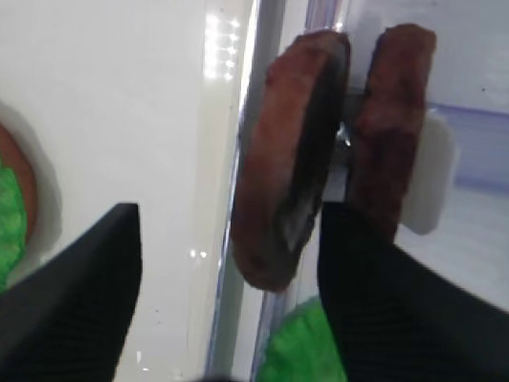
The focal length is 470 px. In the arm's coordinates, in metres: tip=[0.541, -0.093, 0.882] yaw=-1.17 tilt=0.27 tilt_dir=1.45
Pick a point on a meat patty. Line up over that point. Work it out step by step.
Meat patty: pixel (292, 163)
Spot straight below the gripper: (232, 228)
Offset right in the picture: about 0.016 m
Offset up in the picture: about 0.019 m
Picture right, in the arm's axes = (cos(yaw), sin(yaw)) = (cos(-1.17), sin(-1.17)) = (0.390, -0.921)
Picture up, in the arm's axes = (-sin(yaw), cos(yaw)) = (0.921, 0.390)
Move = offset right * picture right + offset up * picture up = 0.016 * (0.390, -0.921) + 0.019 * (0.921, 0.390) = (0.024, -0.007) m
New position = tip + move = (0.541, -0.093) + (0.024, -0.007) = (0.565, -0.100) m
Distance to move = sqrt(0.024^2 + (-0.007)^2) = 0.025 m
Lined up to begin with (within 0.02 m)? 0.025 >= 0.02, so no
